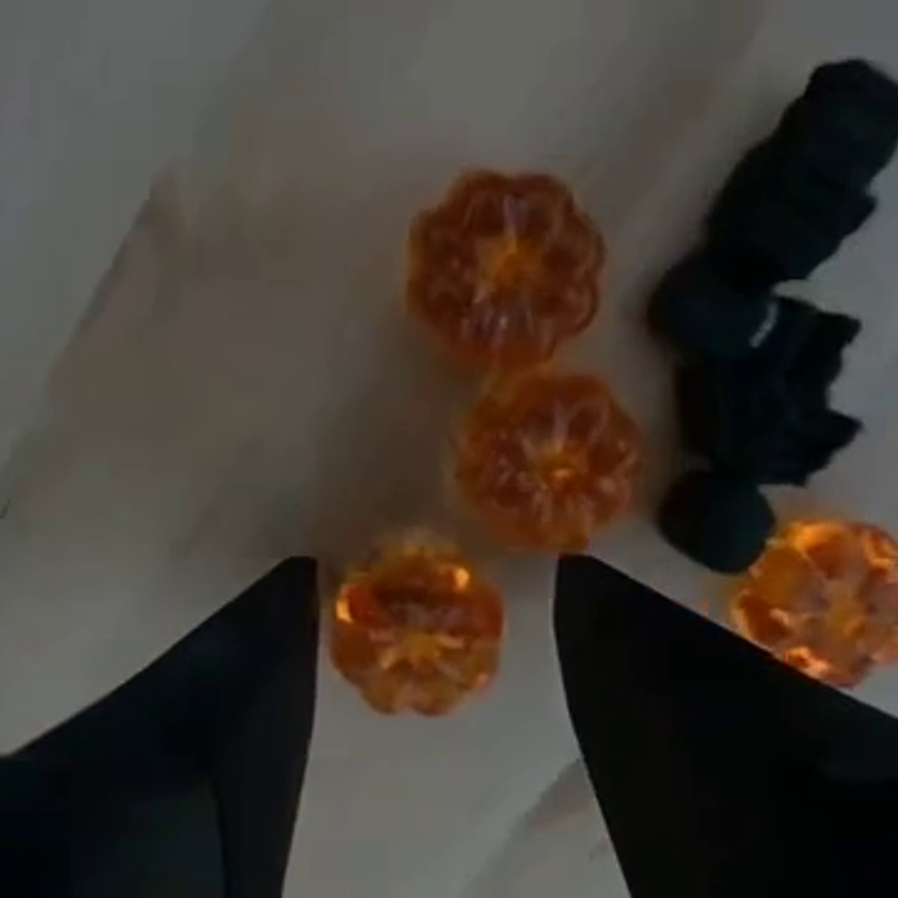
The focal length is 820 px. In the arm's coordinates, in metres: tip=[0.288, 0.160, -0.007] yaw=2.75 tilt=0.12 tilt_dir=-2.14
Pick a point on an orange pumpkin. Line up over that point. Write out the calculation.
Orange pumpkin: pixel (412, 627)
Where the gripper would land: (436, 589)
Offset right in the image ≈ -0.004 m
Offset up in the image ≈ -0.002 m
Image right, in the arm's axes = (cos(yaw), sin(yaw)) = (cos(2.75), sin(2.75)) = (-0.924, 0.382)
Image up, in the arm's axes = (-sin(yaw), cos(yaw)) = (-0.382, -0.924)
Move = offset right × image right + offset up × image up = -0.004 × (-0.924, 0.382) + (-0.002) × (-0.382, -0.924) = (0.004, 0.000) m
Target = tip + move = (0.288, 0.160) + (0.004, 0.000) = (0.292, 0.160) m
Distance to move = √(0.004² + 0.000²) = 0.004 m
Lined up before the move (within 0.02 m)? 0.004 < 0.02, so yes
